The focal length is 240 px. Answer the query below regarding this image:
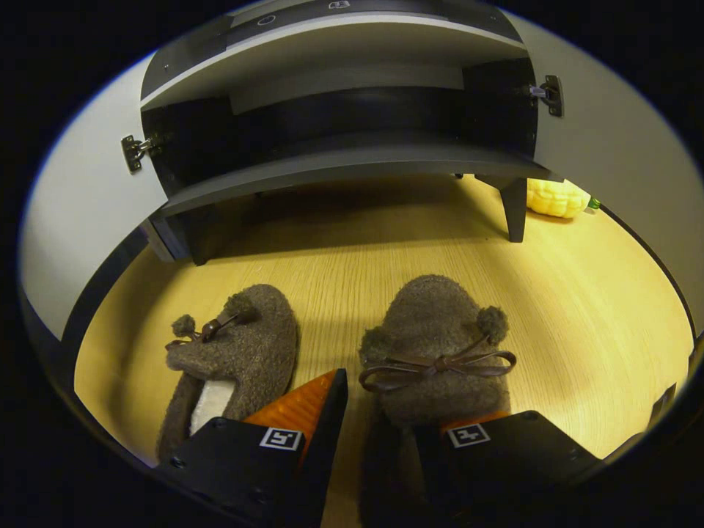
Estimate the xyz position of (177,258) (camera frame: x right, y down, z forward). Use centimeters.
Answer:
(-33.9, -1.5, 35.7)

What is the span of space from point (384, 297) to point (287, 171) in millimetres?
170

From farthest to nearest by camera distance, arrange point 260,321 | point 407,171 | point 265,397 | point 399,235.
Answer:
1. point 399,235
2. point 407,171
3. point 260,321
4. point 265,397

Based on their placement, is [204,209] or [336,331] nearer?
[336,331]

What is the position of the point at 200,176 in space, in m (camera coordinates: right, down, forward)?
(-0.255, -0.166, 0.302)

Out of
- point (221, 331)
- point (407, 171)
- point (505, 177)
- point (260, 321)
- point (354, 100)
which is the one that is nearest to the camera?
point (221, 331)

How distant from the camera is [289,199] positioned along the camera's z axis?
0.452 metres

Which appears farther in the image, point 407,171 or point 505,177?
point 505,177

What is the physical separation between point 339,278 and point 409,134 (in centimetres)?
27.6

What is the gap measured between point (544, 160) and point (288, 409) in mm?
307

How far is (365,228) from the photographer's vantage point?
0.324 meters

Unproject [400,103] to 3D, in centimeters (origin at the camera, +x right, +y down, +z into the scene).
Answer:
(8.9, -36.6, 35.4)

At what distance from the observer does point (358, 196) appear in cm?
41.0

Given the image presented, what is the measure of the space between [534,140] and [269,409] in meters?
0.336

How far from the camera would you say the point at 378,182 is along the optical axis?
458 millimetres

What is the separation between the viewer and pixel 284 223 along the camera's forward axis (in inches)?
14.65

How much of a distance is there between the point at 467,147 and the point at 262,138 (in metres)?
0.422

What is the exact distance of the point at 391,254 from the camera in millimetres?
273

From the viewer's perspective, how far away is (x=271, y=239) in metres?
0.341

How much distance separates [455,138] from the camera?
271 millimetres

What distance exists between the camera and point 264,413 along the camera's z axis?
85mm

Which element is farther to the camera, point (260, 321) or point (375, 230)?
point (375, 230)

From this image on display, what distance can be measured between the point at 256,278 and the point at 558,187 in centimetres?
47.6
